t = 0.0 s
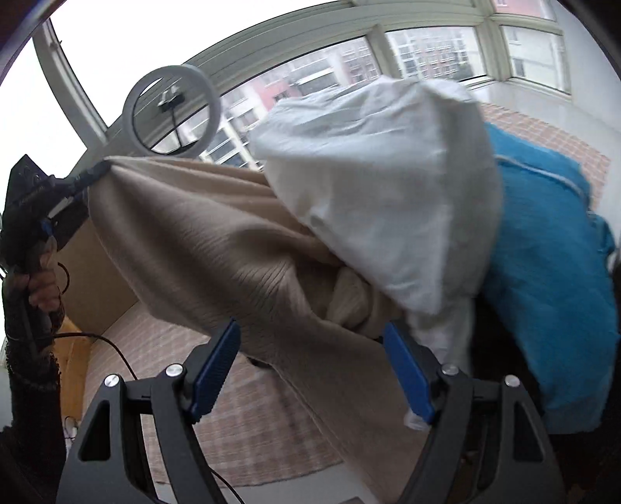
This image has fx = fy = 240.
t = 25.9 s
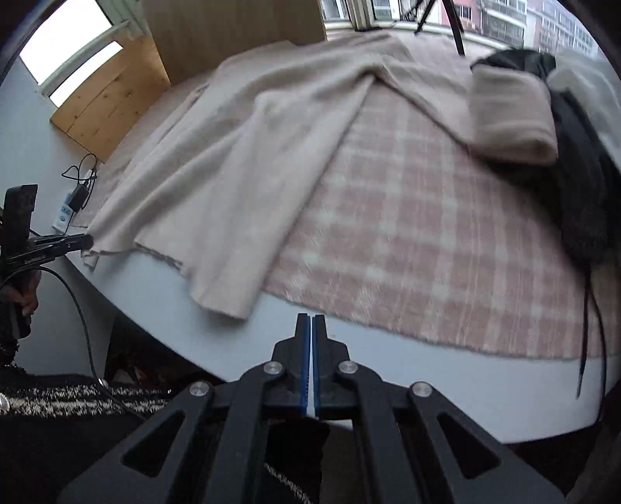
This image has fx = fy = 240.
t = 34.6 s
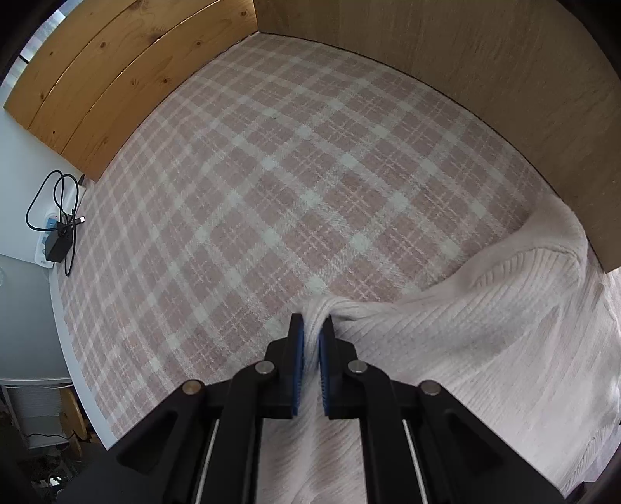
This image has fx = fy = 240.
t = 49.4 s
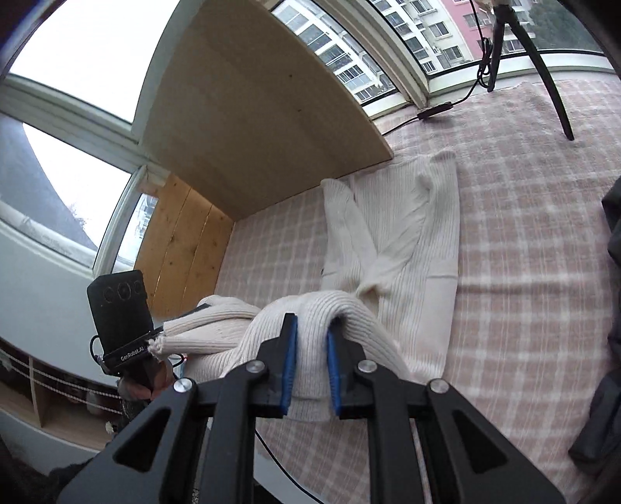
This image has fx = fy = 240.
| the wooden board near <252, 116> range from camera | 13.3in. |
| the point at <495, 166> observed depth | 7.9in. |
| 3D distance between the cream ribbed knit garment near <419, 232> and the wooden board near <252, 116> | 12.4in. |
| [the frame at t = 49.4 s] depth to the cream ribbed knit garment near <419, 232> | 10.2in. |
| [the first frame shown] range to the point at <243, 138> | 23.8in. |
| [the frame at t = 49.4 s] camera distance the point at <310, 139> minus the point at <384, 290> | 4.1in. |
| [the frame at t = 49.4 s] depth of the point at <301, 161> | 15.9in. |
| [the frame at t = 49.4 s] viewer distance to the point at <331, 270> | 13.0in. |
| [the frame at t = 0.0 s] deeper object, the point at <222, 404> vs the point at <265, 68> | The point at <265, 68>. |
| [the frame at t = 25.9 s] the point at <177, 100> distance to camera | 18.5in. |
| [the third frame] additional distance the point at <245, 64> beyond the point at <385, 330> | 5.3in. |
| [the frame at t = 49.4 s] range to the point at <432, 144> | 11.1in. |
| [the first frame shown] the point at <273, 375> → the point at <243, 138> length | 24.2in. |
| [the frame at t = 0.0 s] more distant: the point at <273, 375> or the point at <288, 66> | The point at <288, 66>. |
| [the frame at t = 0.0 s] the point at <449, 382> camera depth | 2.5in. |
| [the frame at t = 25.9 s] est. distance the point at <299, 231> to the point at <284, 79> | 10.6in. |
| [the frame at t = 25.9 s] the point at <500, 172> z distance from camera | 6.6in. |
